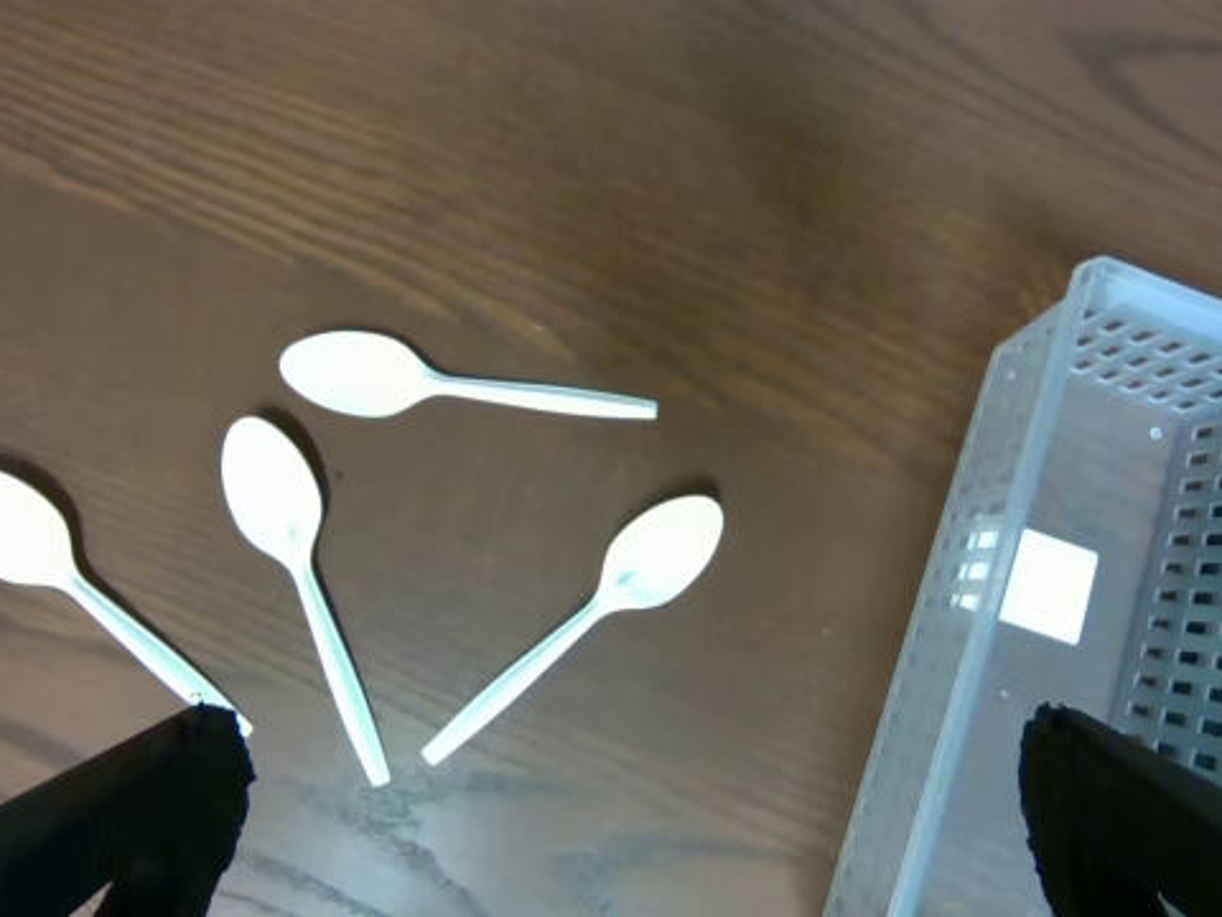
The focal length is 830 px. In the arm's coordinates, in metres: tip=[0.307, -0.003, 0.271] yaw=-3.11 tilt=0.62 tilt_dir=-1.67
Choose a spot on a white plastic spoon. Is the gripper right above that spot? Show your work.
White plastic spoon: pixel (350, 370)
Where the gripper would land: (561, 630)
Offset right in the image ≈ -0.097 m
Offset up in the image ≈ 0.113 m
Image right, in the arm's axes = (cos(yaw), sin(yaw)) = (cos(-3.11), sin(-3.11)) = (-1.000, -0.032)
Image up, in the arm's axes = (-sin(yaw), cos(yaw)) = (0.032, -1.000)
Move = offset right · image right + offset up · image up = -0.097 · (-1.000, -0.032) + 0.113 · (0.032, -1.000) = (0.101, -0.110) m
Goal = tip + move = (0.307, -0.003) + (0.101, -0.110) = (0.408, -0.113) m
Length of the move = √(0.101² + (-0.110)²) = 0.149 m
Lined up (within 0.02 m)? 0.149 ≥ 0.02, so no
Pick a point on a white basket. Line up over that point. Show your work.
White basket: pixel (1174, 419)
Where the gripper would land: (561, 630)
Offset right in the image ≈ 0.291 m
Offset up in the image ≈ 0.102 m
Image right, in the arm's axes = (cos(yaw), sin(yaw)) = (cos(-3.11), sin(-3.11)) = (-1.000, -0.032)
Image up, in the arm's axes = (-sin(yaw), cos(yaw)) = (0.032, -1.000)
Move = offset right · image right + offset up · image up = 0.291 · (-1.000, -0.032) + 0.102 · (0.032, -1.000) = (-0.288, -0.111) m
Goal = tip + move = (0.307, -0.003) + (-0.288, -0.111) = (0.019, -0.114) m
Length of the move = √((-0.288)² + (-0.111)²) = 0.309 m
Lined up before moving (within 0.02 m)? 0.309 ≥ 0.02, so no
